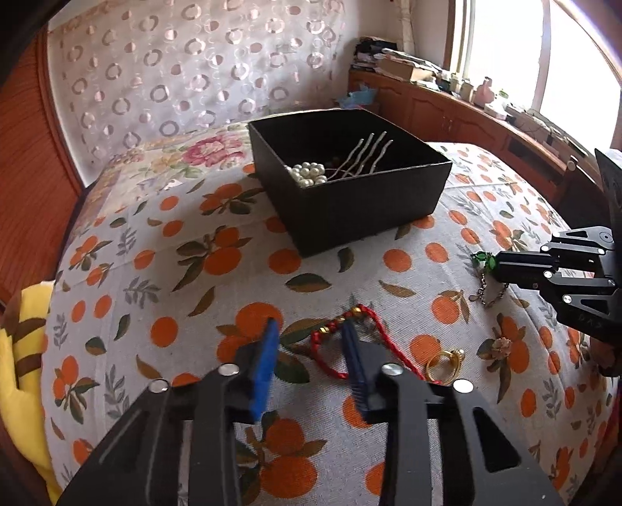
The distance of the orange-print cloth at column 175, row 273 from the black box at column 350, row 202 is about 0.129 m.
By my estimate, pixel column 245, row 198 is 0.203 m from the camera.
The orange-print cloth at column 175, row 273 and pixel column 162, row 154 differ in depth, and the closer of them is the orange-print cloth at column 175, row 273.
The segment joining pixel column 410, row 362 and pixel column 319, row 116 has a length of 0.223 m.
